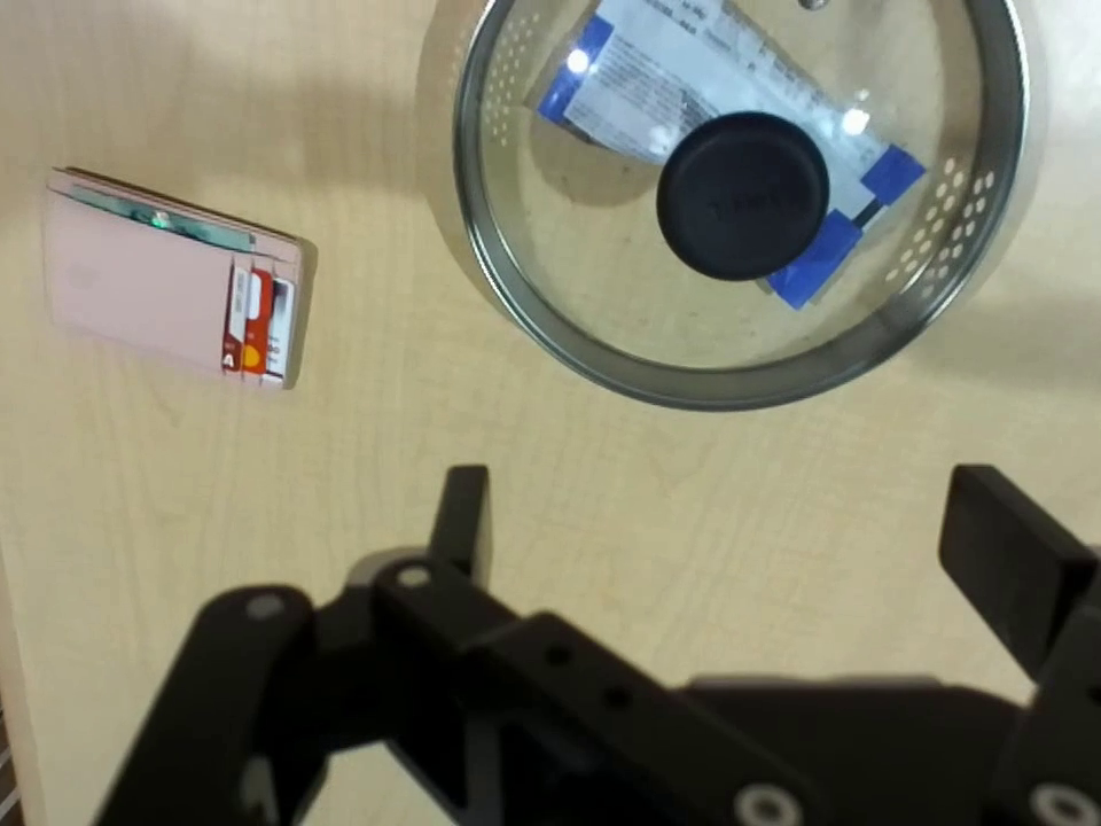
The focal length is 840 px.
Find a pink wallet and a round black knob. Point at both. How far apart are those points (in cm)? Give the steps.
Pink wallet: at (174, 279), depth: about 36.9 cm
Round black knob: at (746, 176), depth: about 26.1 cm
Offset in the image plane: about 22.8 cm
Depth offset = 36.9 - 26.1 = 10.8 cm
Straight-line distance = sqrt(offset in the image plane^2 + depth offset^2) = sqrt(22.8^2 + 10.8^2) = 25.2 cm
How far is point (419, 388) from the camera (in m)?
0.40
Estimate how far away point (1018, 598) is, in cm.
13.6
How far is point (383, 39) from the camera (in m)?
0.33
